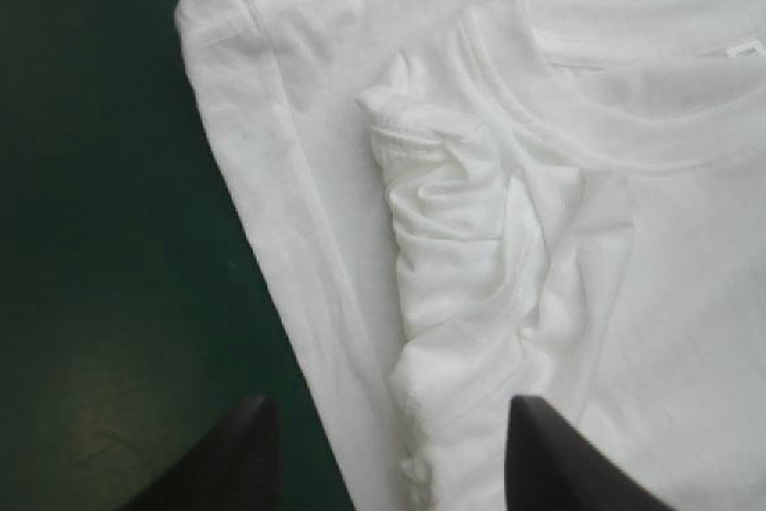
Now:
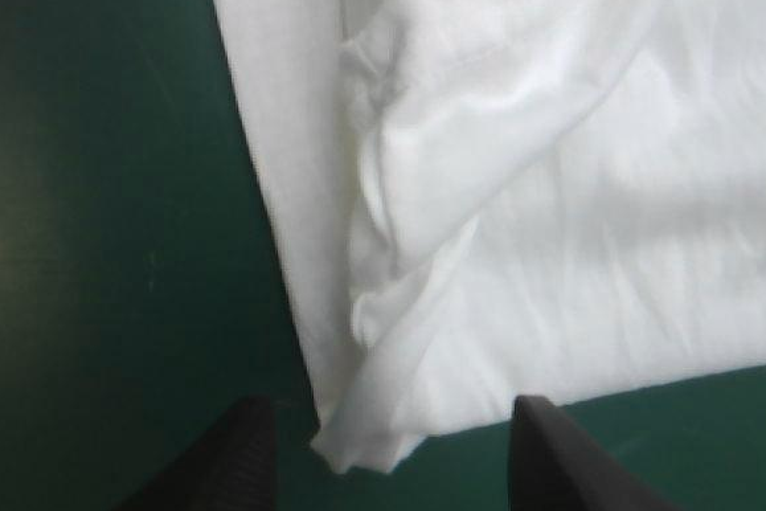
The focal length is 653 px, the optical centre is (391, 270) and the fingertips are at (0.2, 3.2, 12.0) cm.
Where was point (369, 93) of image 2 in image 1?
[419, 494]
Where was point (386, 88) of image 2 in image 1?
[427, 493]
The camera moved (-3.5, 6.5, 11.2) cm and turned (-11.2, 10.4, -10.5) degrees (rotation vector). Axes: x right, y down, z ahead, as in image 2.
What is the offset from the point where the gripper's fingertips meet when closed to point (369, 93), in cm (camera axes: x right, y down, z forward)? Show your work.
In image 1: (419, 494)
Lens distortion: small
Corrected for the turn = (419, 494) rotated by (11.2, -10.4, 10.5) degrees = (273, 352)
Shift in y = 352 - 93 = 259 px
Pixels from centre = 352 - 270 = 82 px
Depth = (focal length * move down - pixels from centre * move ahead) / shift = (653 * 6.5 - 82 * 11.2) / 259 = (4244.5 - 918.4) / 259 = 3326.1 / 259 = 12.8 cm
Right of the camera = (x - centre x) * depth / focal length = (369 - 391) * 12.8 / 653 = -0.4 cm
Down from the camera = (y - centre y) * depth / focal length = (93 - 270) * 12.8 / 653 = -3.5 cm
From the fingertips = (right, down, depth) - fingertips = (-0.4, -3.5, 12.8) - (0.2, 3.2, 12.0) = (-0.6, -6.7, 0.8) cm
Would the fingertips close on that exact spot? no
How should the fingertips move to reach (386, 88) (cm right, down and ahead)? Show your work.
In image 1: (427, 493)
Lens distortion: small
Corrected for the turn = (427, 493) rotated by (11.2, -10.4, 10.5) degrees = (281, 352)
Shift in y = 352 - 88 = 264 px
Pixels from centre = 352 - 270 = 82 px
Depth = (focal length * move down - pixels from centre * move ahead) / shift = (653 * 6.5 - 82 * 11.2) / 264 = (4244.5 - 918.4) / 264 = 3326.1 / 264 = 12.6 cm
Right of the camera = (x - centre x) * depth / focal length = (386 - 391) * 12.6 / 653 = -0.1 cm
Down from the camera = (y - centre y) * depth / focal length = (88 - 270) * 12.6 / 653 = -3.5 cm
From the fingertips = (right, down, depth) - fingertips = (-0.1, -3.5, 12.6) - (0.2, 3.2, 12.0) = (-0.3, -6.7, 0.6) cm
Would the fingertips close on that exact spot? no
